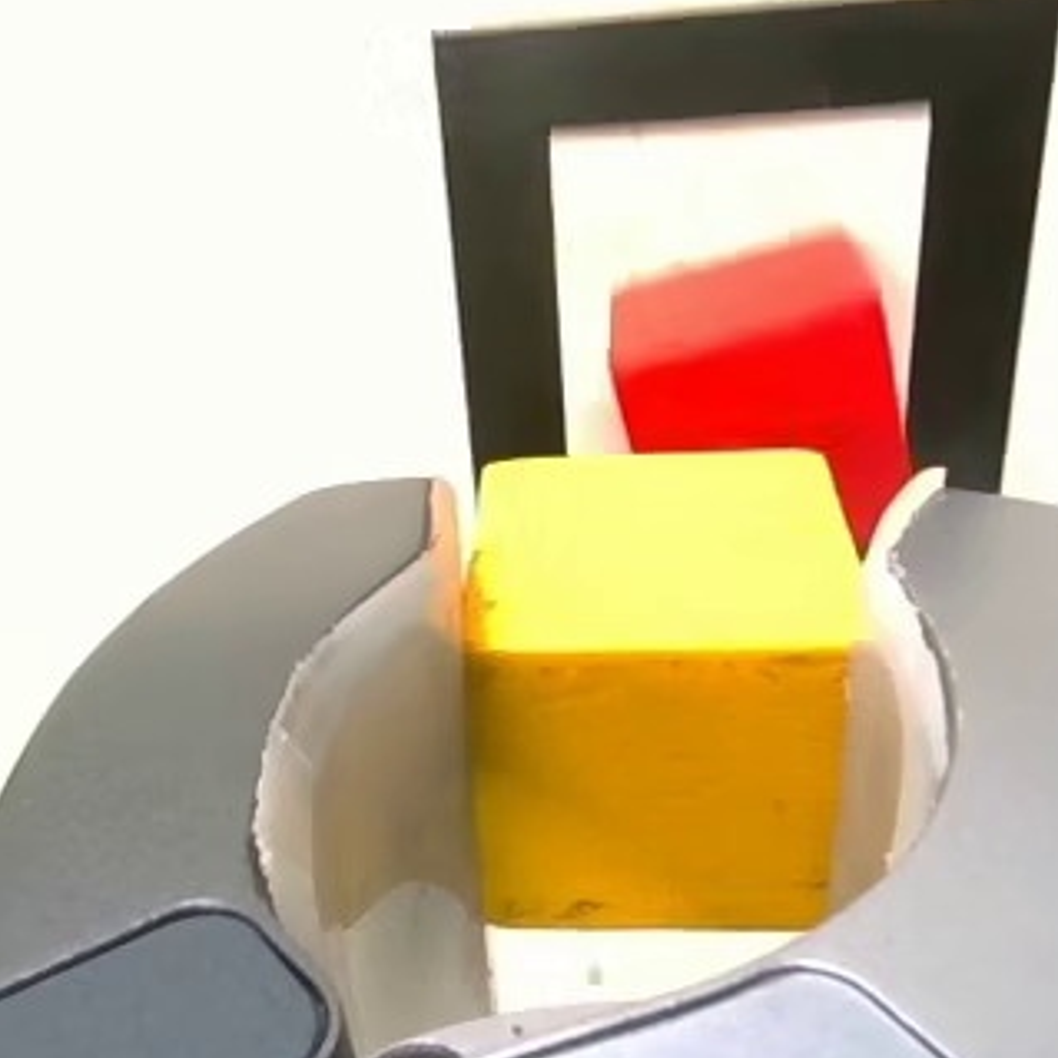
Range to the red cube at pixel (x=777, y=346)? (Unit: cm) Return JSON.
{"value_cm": 19.1}

